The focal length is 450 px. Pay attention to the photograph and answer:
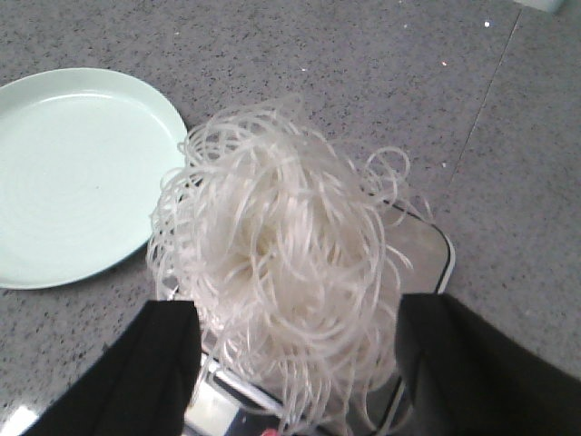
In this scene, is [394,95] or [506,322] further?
[394,95]

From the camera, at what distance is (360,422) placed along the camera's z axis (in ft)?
0.774

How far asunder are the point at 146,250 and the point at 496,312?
0.791 ft

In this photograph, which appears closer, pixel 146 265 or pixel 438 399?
pixel 438 399

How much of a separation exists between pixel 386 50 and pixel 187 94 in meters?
0.189

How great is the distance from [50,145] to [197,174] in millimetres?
169

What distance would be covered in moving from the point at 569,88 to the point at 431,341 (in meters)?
0.416

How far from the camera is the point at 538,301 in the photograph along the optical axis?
0.311 m

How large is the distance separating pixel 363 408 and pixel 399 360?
15.0cm

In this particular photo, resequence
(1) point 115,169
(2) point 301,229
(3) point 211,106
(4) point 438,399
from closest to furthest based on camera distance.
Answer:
(4) point 438,399 < (2) point 301,229 < (1) point 115,169 < (3) point 211,106

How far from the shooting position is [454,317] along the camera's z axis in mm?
99

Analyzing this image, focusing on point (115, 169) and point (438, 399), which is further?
point (115, 169)

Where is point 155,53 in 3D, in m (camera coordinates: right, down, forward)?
(-0.118, -0.137, 0.401)

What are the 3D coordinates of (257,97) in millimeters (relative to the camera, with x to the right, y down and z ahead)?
(-26, -94, 384)

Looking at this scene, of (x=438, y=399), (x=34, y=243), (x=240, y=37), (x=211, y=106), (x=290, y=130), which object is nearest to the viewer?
(x=438, y=399)

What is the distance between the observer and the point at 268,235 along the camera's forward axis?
0.205 metres

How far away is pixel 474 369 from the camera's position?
8.4 cm

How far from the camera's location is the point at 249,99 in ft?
1.255

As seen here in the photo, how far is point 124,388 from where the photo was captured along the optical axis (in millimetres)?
87

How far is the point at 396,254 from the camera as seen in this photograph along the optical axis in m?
0.280

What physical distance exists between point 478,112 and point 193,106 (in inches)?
9.66

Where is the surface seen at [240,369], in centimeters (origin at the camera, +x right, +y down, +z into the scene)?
(-2.6, 8.8, 24.6)

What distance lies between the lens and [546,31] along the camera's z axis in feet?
1.471
